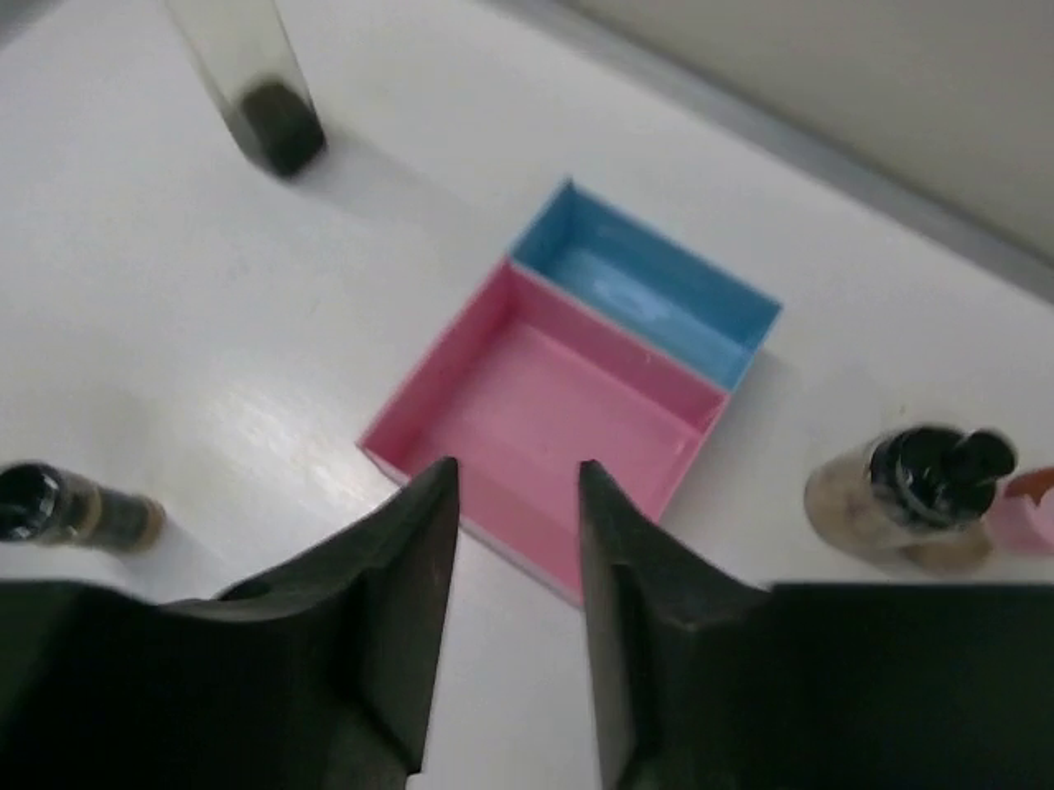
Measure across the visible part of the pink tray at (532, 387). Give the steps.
Actual size ~ 16.0 cm
Edge pixels: (474, 533), (613, 325)
Apparent size = sqrt((613 - 474)**2 + (533 - 325)**2) = 250 px
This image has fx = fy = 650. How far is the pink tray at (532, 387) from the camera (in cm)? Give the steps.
Distance = focal length * actual size / apparent size = 650 * 16.0 / 250 = 41.6 cm
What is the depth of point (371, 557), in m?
0.088
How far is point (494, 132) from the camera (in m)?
0.532
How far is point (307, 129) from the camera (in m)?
0.483
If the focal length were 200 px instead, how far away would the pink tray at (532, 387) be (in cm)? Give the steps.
Distance = focal length * actual size / apparent size = 200 * 16.0 / 250 = 12.8 cm
